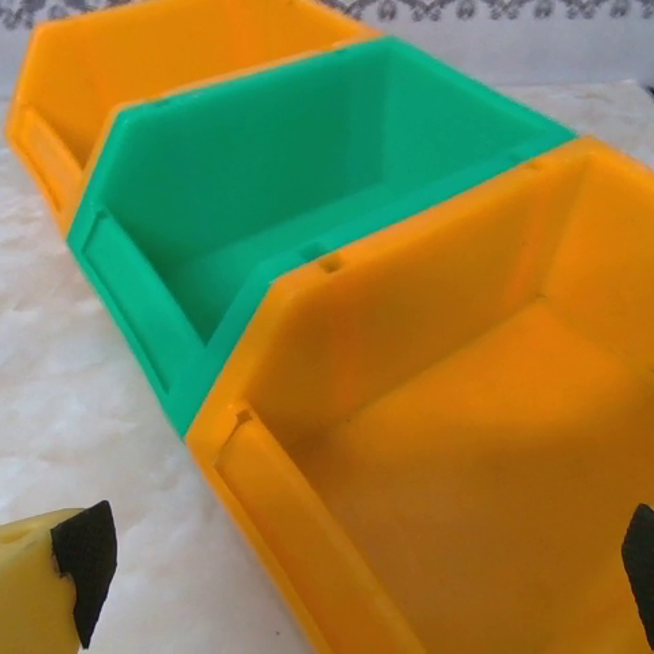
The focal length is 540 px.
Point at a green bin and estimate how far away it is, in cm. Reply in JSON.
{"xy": [270, 176], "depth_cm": 26.2}
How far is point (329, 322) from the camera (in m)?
0.163
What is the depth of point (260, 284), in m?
0.153
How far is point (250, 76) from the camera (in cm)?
23.3
